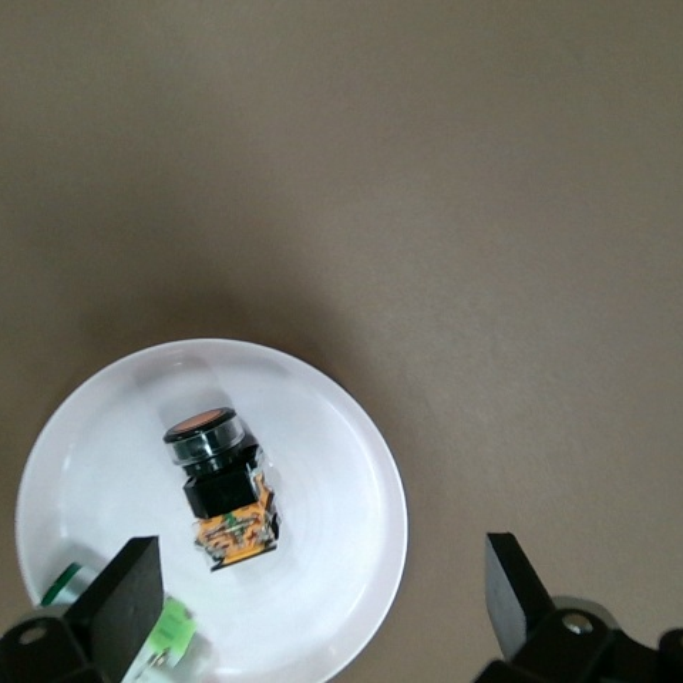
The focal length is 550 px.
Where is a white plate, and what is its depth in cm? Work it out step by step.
Location: (290, 615)
Edge pixels: (47, 424), (395, 589)
Size in the image = √((395 − 47)² + (589 − 424)²) = 385 px
Physical size ≈ 18.3 cm
Distance = focal length × physical size ÷ size in the image = 550 × 18.3 ÷ 385 = 26.1 cm
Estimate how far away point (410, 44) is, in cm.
26.1
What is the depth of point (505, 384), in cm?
27.6
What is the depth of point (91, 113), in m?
0.259
